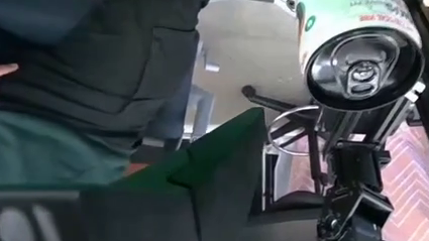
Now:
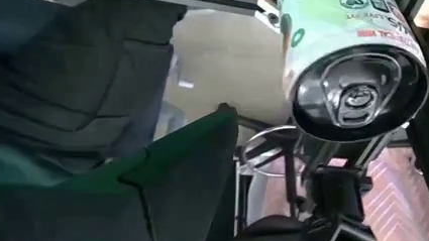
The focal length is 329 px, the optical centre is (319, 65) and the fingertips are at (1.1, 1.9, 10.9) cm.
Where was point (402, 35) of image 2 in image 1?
[398, 18]
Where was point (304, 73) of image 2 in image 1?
[316, 53]
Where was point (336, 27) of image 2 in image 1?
[342, 13]
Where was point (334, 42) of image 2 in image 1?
[340, 26]
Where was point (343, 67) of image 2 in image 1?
[348, 47]
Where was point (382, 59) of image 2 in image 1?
[381, 40]
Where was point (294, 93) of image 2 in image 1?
[308, 70]
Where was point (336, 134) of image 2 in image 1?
[347, 105]
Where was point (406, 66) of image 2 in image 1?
[403, 44]
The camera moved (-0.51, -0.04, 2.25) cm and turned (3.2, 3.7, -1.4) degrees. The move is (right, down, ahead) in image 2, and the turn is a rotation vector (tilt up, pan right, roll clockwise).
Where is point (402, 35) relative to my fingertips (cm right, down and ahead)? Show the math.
In image 1: (398, 18)
Lens distortion: small
Corrected for the turn = (398, 18) rotated by (-3.2, -3.7, 1.4) degrees = (376, 39)
Parallax in x = 376 - 402 = -26 px
Pixels from centre = 376 - 319 = 57 px
Depth = (focal length * move right - pixels from centre * move ahead) / parallax = (329 * (-0.51) - 57 * 2.25) / (-26) = (-167.79 - 128.25) / (-26) = -296.04 / (-26) = 11.4 cm
Right of the camera = (x - centre x) * depth / focal length = (402 - 319) * 11.4 / 329 = 2.9 cm
Down from the camera = (y - centre y) * depth / focal length = (35 - 65) * 11.4 / 329 = -1.0 cm
From the fingertips = (right, down, depth) - fingertips = (2.9, -1.0, 11.4) - (1.1, 1.9, 10.9) = (1.8, -2.9, 0.5) cm
Between the fingers? no
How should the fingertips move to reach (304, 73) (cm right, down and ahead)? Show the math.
In image 1: (316, 53)
Lens distortion: small
Corrected for the turn = (316, 53) rotated by (-3.2, -3.7, 1.4) degrees = (295, 71)
Parallax in x = 295 - 304 = -9 px, too small to triangulate
Depth ~ 11.7 cm
Right of the camera = (x - centre x) * depth / focal length = (304 - 319) * 11.7 / 329 = -0.5 cm
Down from the camera = (y - centre y) * depth / focal length = (73 - 65) * 11.7 / 329 = 0.3 cm
From the fingertips = (right, down, depth) - fingertips = (-0.5, 0.3, 11.7) - (1.1, 1.9, 10.9) = (-1.6, -1.6, 0.8) cm
Between the fingers? maybe
